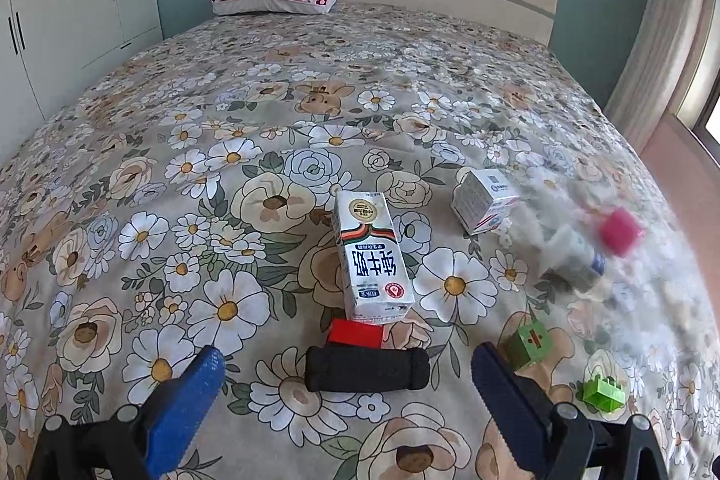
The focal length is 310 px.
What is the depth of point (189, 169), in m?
0.333
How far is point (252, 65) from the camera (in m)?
0.588
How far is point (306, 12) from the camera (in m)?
1.036
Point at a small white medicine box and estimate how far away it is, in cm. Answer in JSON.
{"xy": [481, 200], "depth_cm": 27.4}
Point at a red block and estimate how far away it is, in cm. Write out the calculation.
Position in the image: (356, 333)
Opposite edges: (329, 330), (383, 337)
Size in pixels = √((383 − 329)² + (337 − 330)²) = 54 px
Actual size ≈ 4.1 cm
Depth = focal length × actual size ÷ size in pixels = 310 × 4.1 ÷ 54 = 23.5 cm
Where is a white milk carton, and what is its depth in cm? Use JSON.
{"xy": [374, 258], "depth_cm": 24.4}
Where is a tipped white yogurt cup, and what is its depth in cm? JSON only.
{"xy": [574, 256], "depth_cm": 24.4}
